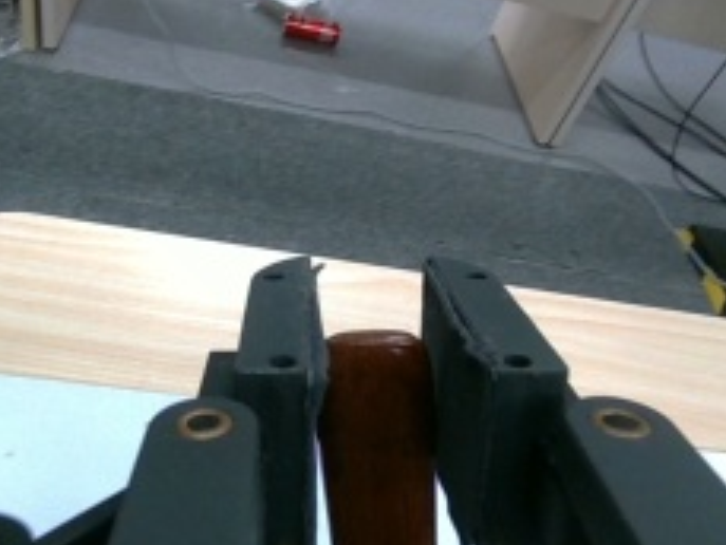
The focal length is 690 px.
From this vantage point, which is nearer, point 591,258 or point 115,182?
point 115,182

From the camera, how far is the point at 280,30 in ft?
5.94

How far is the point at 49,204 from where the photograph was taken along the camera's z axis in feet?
3.79

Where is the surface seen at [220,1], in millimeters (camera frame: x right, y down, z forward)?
(-386, -731, 1821)

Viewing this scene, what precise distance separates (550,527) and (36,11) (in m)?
1.60

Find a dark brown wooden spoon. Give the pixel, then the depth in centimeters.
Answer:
(378, 492), 9.8 centimeters

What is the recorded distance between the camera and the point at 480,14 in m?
2.25

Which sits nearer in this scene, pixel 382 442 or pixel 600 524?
pixel 600 524

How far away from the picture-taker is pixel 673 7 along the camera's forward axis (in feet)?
4.98

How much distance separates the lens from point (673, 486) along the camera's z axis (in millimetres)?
63

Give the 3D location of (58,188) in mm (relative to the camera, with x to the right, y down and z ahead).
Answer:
(-543, -149, 1185)

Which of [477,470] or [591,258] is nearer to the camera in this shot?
[477,470]

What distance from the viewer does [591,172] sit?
1756 mm

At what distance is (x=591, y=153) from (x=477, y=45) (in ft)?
1.70

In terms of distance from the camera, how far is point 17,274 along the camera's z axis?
271 millimetres

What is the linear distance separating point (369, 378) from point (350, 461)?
0.041 feet

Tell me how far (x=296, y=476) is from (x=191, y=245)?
24.3 cm

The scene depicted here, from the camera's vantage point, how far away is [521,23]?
195.8 centimetres
